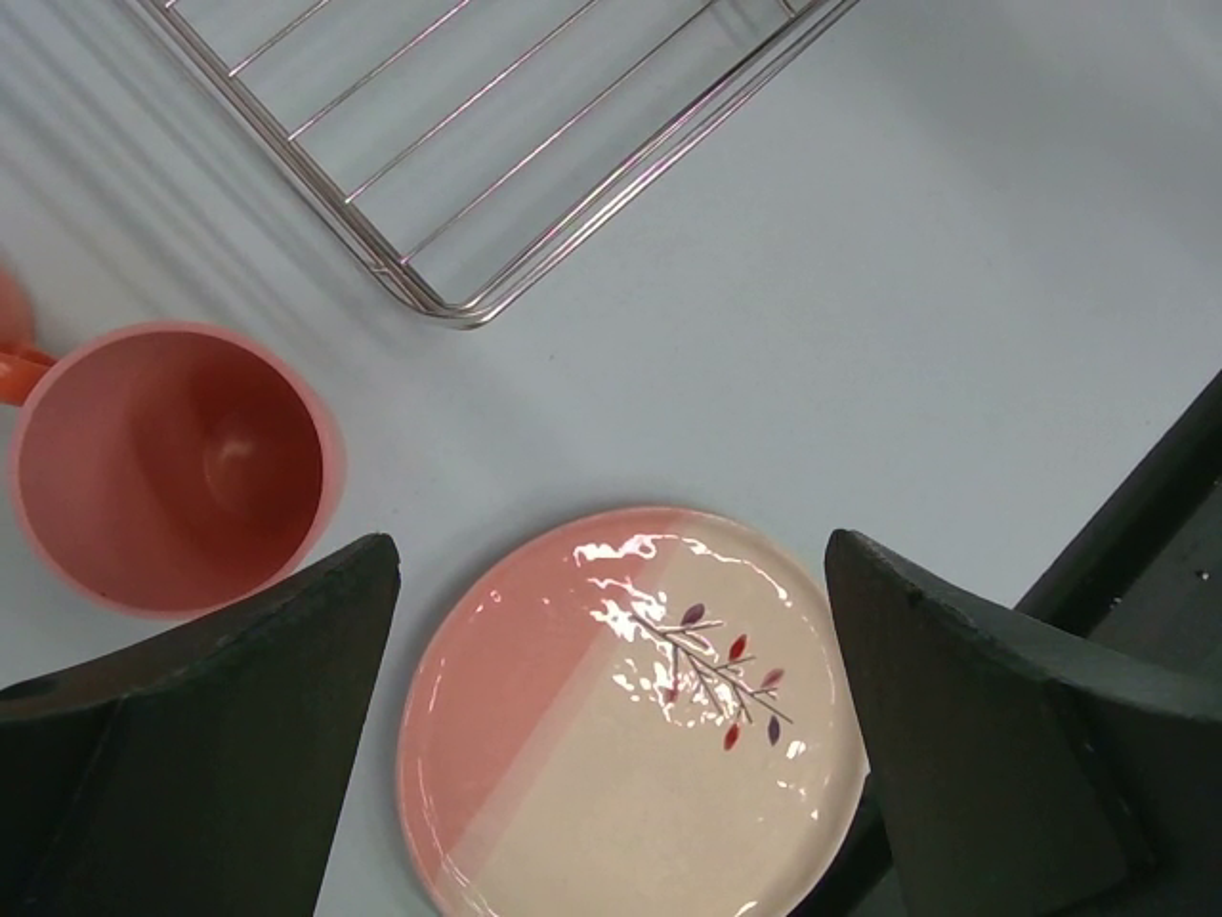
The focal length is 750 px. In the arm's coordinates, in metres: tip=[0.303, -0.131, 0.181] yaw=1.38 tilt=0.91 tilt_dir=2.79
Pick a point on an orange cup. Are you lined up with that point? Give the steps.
Orange cup: pixel (176, 467)
Where the gripper would land if it went straight down: (532, 510)
Offset right in the image ≈ -0.131 m
Offset up in the image ≈ 0.019 m
Image right, in the arm's axes = (cos(yaw), sin(yaw)) = (cos(1.38), sin(1.38)) = (0.190, 0.982)
Image up, in the arm's axes = (-sin(yaw), cos(yaw)) = (-0.982, 0.190)
Move = offset right × image right + offset up × image up = -0.131 × (0.190, 0.982) + 0.019 × (-0.982, 0.190) = (-0.044, -0.125) m
New position = tip + move = (0.303, -0.131) + (-0.044, -0.125) = (0.259, -0.256) m
Length of the move = √((-0.044)² + (-0.125)²) = 0.133 m
Lined up (within 0.02 m)? 0.133 ≥ 0.02, so no
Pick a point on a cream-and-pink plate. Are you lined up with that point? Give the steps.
Cream-and-pink plate: pixel (631, 740)
Where the gripper would land if it went straight down: (532, 510)
Offset right in the image ≈ 0.042 m
Offset up in the image ≈ -0.100 m
Image right, in the arm's axes = (cos(yaw), sin(yaw)) = (cos(1.38), sin(1.38)) = (0.190, 0.982)
Image up, in the arm's axes = (-sin(yaw), cos(yaw)) = (-0.982, 0.190)
Move = offset right × image right + offset up × image up = 0.042 × (0.190, 0.982) + (-0.100) × (-0.982, 0.190) = (0.106, 0.022) m
New position = tip + move = (0.303, -0.131) + (0.106, 0.022) = (0.409, -0.109) m
Length of the move = √(0.106² + 0.022²) = 0.108 m
Lined up (within 0.02 m)? 0.108 ≥ 0.02, so no
